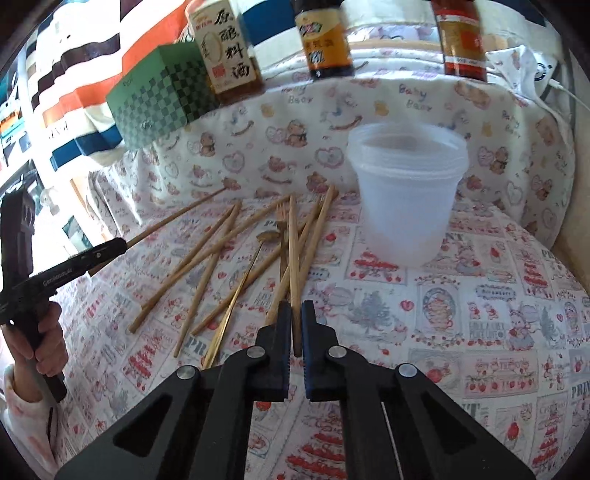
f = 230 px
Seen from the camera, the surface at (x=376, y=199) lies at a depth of 6.0 inches.
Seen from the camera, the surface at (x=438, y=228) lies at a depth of 6.0 inches.
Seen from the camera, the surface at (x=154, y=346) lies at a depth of 6.7 inches.
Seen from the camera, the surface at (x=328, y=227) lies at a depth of 9.6 inches.
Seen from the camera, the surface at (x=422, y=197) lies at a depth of 5.1 inches.
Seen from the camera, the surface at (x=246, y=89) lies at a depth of 9.4 inches.
